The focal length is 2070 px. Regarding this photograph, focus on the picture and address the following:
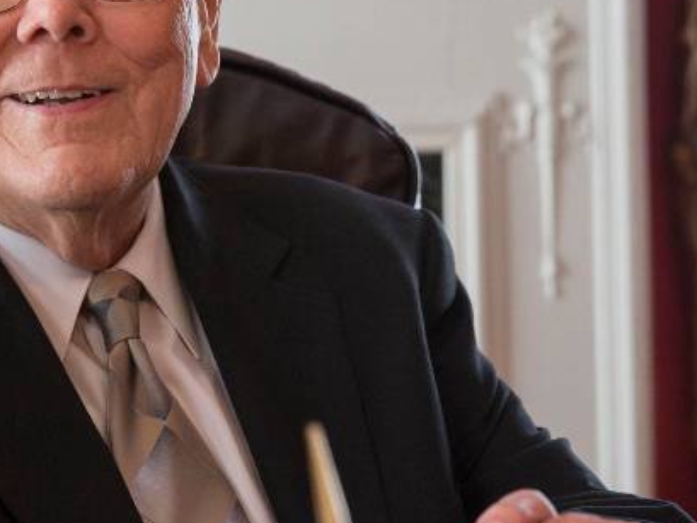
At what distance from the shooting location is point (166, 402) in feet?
5.31

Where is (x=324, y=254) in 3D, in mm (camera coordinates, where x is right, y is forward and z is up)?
(-21, 1795, 6)

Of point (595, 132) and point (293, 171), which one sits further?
point (595, 132)

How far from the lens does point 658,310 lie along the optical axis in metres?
3.75

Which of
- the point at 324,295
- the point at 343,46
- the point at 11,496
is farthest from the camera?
the point at 343,46

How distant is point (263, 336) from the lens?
5.60ft

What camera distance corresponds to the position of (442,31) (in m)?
3.52

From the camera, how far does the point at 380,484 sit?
167 centimetres

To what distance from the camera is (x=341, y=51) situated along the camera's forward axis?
11.4 feet

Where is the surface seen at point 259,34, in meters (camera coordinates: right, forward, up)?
(-0.15, 3.43, 0.38)

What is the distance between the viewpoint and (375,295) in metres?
1.77

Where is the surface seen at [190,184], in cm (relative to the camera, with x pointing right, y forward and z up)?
(-14, 184, 7)

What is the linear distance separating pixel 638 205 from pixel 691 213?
0.55 ft

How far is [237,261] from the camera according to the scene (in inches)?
69.1

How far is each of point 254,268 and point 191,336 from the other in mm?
86

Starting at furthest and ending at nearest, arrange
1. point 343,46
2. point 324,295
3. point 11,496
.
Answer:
point 343,46, point 324,295, point 11,496

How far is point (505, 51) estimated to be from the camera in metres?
3.56

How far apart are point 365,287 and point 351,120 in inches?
12.4

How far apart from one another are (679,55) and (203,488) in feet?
7.54

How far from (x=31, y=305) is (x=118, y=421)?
0.11 m

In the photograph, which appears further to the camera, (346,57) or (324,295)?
(346,57)

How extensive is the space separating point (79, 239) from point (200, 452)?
0.20 metres

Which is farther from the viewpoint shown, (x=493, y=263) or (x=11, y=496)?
(x=493, y=263)
